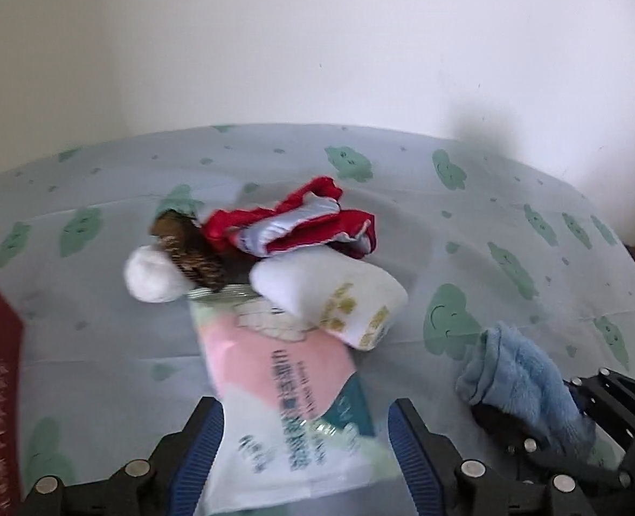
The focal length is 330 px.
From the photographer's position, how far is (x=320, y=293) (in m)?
0.169

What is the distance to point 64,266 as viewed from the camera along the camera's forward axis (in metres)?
0.215

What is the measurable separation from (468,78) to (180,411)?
0.459 m

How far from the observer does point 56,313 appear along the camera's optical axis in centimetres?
18.4

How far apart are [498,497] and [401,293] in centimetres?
14.1

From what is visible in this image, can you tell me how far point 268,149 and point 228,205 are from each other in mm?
103

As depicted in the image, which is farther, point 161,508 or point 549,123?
point 549,123

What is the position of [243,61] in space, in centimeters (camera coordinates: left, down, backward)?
(7.8, -22.4, -31.8)

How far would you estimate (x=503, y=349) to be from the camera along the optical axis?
0.161 m

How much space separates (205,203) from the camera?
0.909 ft

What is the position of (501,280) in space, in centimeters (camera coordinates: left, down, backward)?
(-16.2, 1.4, -25.9)

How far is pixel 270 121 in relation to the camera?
381mm

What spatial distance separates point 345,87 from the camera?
1.175ft

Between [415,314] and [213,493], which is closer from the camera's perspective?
[213,493]

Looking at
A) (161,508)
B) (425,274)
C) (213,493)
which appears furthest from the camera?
(425,274)

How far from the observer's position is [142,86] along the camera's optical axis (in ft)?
1.021

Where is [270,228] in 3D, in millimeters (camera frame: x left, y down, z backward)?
(25, -17, -181)

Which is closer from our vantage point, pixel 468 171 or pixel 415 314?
pixel 415 314

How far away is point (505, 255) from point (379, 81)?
24.2cm

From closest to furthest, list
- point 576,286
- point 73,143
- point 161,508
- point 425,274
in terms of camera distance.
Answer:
point 161,508 < point 425,274 < point 576,286 < point 73,143

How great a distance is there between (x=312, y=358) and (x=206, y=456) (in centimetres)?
8.2

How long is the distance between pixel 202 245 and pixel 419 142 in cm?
32.4

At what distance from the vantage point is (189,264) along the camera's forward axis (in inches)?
6.95
